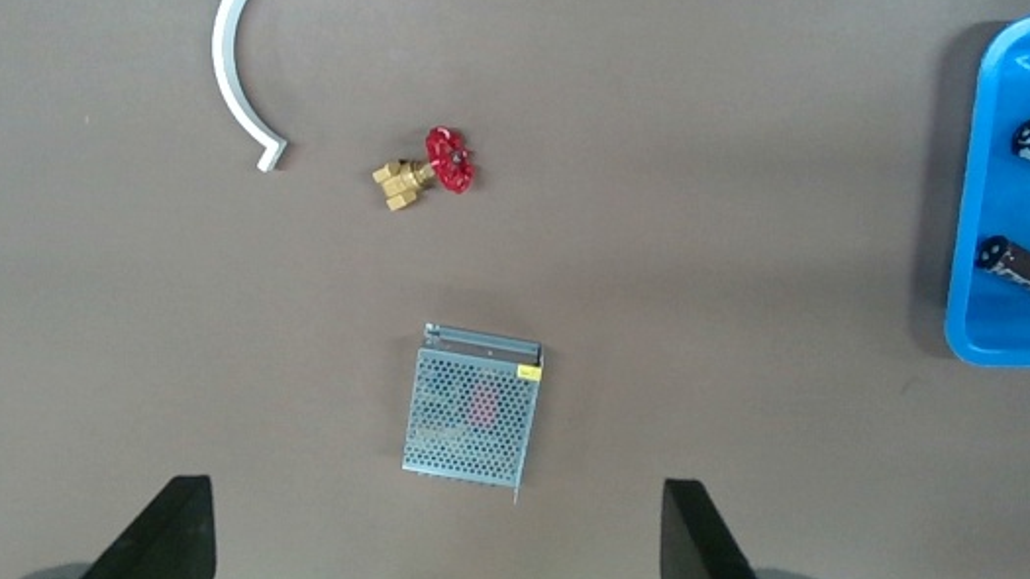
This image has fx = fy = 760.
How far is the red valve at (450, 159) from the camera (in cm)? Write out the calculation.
Real size ≈ 5.1 cm
Opposite edges: (436, 127), (463, 190)
Apparent size = √((463 - 436)² + (190 - 127)²) = 69 px
Distance = focal length × real size / apparent size = 760 × 5.1 / 69 = 56.2 cm
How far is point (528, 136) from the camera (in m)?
0.594
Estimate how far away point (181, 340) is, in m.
0.652
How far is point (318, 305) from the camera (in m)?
0.638
